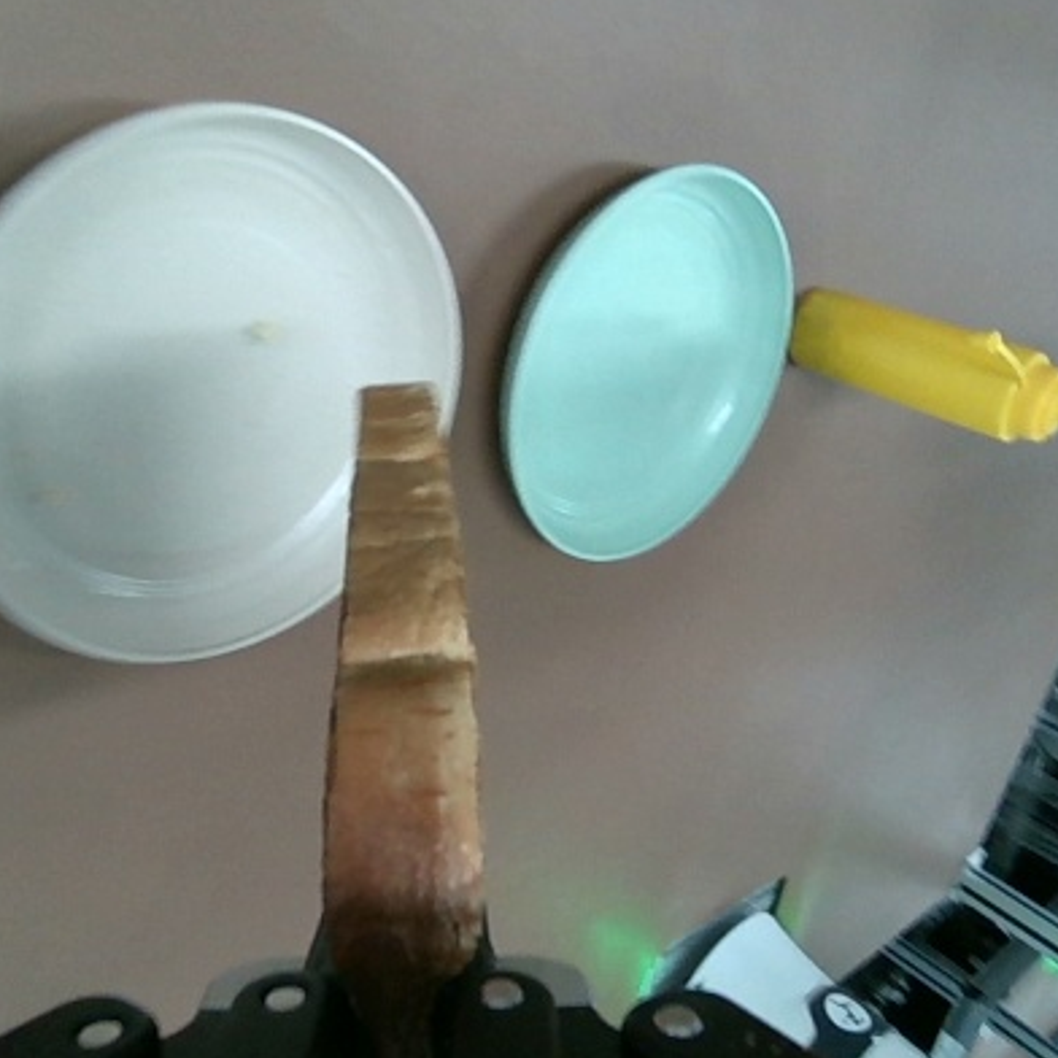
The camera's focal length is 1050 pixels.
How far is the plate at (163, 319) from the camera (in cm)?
36.0
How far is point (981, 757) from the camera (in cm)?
129.2
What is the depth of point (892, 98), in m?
0.605
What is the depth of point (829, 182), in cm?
59.8
